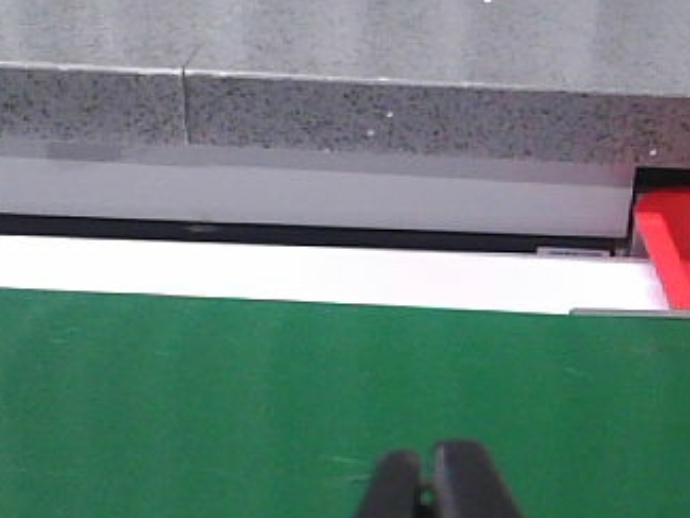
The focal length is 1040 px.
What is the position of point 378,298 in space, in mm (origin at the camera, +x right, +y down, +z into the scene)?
(17, 19, 507)

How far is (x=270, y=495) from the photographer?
0.913 ft

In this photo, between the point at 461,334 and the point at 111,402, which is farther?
the point at 461,334

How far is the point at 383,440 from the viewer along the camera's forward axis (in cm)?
29.8

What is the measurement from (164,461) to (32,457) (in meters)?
0.036

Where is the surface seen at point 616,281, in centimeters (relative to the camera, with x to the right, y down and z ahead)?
(13.7, 1.1, 51.8)

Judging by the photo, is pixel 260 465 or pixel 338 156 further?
pixel 338 156

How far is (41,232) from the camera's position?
570 millimetres

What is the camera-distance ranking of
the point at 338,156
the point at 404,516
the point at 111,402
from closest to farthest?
the point at 404,516, the point at 111,402, the point at 338,156

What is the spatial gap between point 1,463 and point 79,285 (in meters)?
0.234

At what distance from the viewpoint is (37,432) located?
0.304 meters

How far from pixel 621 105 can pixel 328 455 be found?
0.271 metres

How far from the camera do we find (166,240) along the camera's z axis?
56.2cm

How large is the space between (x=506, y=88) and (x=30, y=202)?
25.6 cm

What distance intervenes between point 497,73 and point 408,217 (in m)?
0.091

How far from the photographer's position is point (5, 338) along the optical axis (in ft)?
1.130

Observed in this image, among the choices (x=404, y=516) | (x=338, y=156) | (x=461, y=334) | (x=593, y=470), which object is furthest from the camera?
(x=338, y=156)

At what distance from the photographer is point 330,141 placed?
0.513m

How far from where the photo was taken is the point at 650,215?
52.1cm

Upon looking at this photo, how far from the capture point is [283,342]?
1.118 feet

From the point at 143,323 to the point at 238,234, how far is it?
8.33 inches

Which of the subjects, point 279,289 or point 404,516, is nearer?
point 404,516

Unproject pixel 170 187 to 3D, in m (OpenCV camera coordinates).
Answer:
(-0.090, -0.037, 0.550)
